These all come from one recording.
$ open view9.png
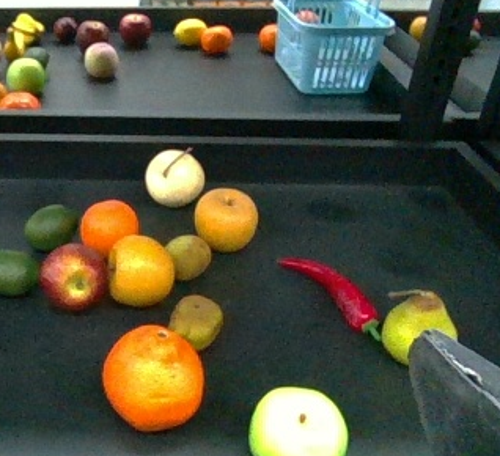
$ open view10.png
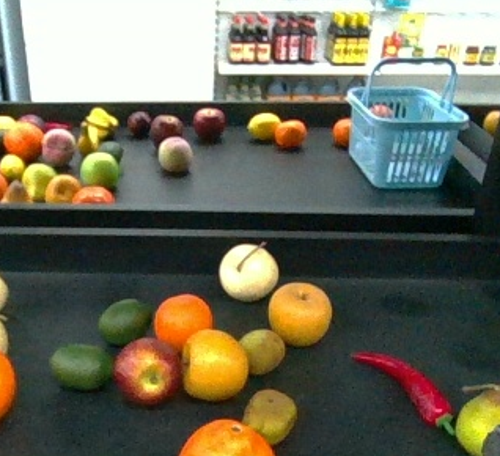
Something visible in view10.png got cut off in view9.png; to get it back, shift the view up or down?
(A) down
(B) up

(B)

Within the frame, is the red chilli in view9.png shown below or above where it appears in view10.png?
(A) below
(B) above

(B)

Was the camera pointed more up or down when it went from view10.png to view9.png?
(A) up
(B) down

(B)

